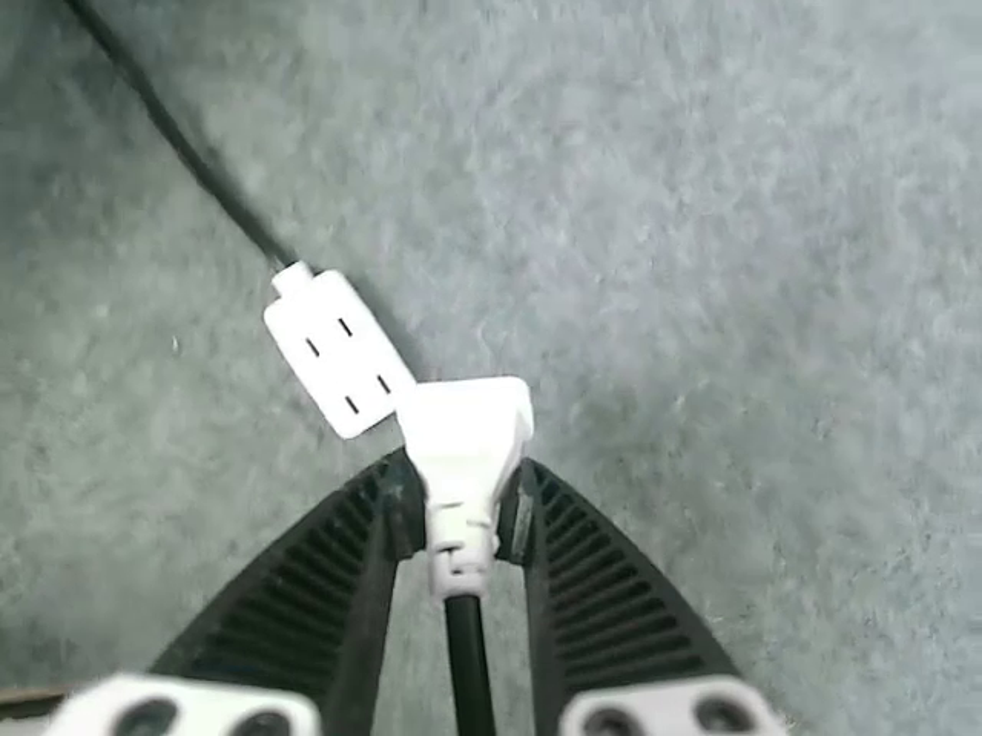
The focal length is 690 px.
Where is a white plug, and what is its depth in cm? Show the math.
Pixel: (349, 367)
Endpoints: (283, 270), (384, 418)
Size in pixels = √((384 − 283)² + (418 − 270)²) = 179 px
True size ≈ 5.7 cm
Depth = focal length × true size ÷ size in pixels = 690 × 5.7 ÷ 179 = 22.0 cm
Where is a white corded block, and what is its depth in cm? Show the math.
Pixel: (468, 430)
Endpoints: (462, 381), (481, 593)
Size in pixels = √((481 − 462)² + (593 − 381)²) = 213 px
True size ≈ 3.7 cm
Depth = focal length × true size ÷ size in pixels = 690 × 3.7 ÷ 213 = 12.0 cm
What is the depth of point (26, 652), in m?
0.22
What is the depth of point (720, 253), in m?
0.27
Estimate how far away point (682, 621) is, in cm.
8.8
